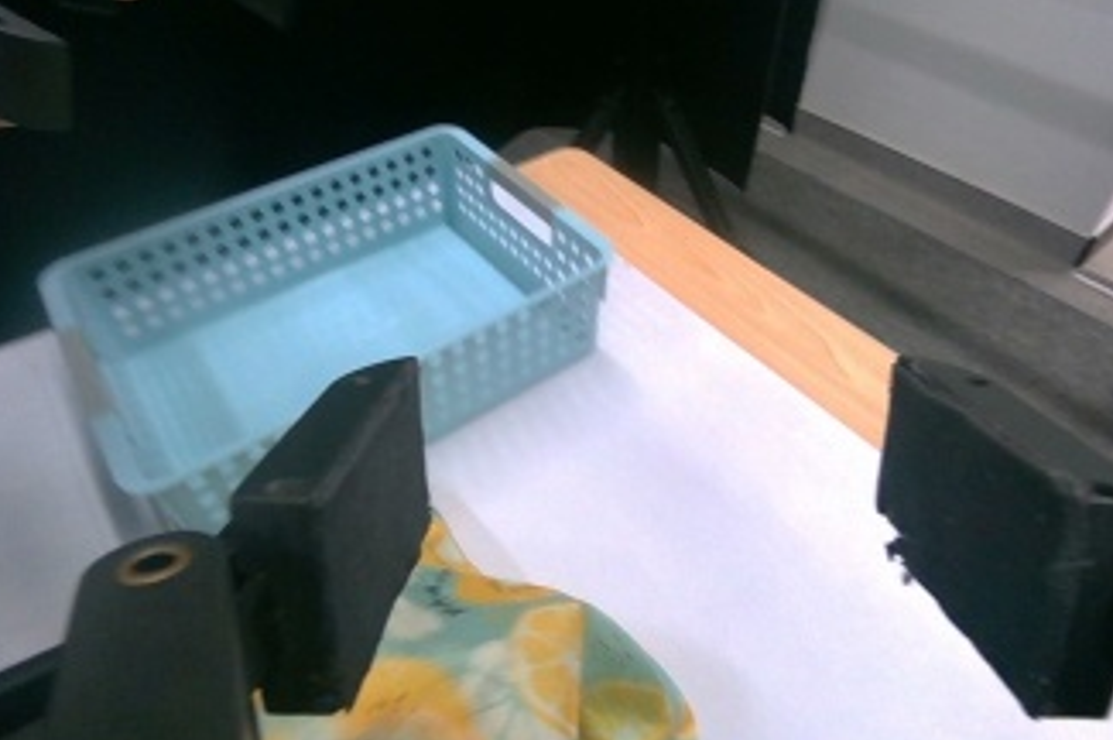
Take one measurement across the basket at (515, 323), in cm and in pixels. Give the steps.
Physical size ≈ 29.8 cm
Opposite edges: (81, 414), (594, 231)
Size in the image = sqrt((594 - 81)^2 + (414 - 231)^2) = 545 px
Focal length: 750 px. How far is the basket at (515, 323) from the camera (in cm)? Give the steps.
Distance = focal length * physical size / size in the image = 750 * 29.8 / 545 = 41.0 cm
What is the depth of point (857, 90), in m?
1.756
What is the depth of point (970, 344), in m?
1.415
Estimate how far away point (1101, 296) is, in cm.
149.8
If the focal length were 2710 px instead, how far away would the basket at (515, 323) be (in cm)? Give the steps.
Distance = focal length * physical size / size in the image = 2710 * 29.8 / 545 = 148.2 cm
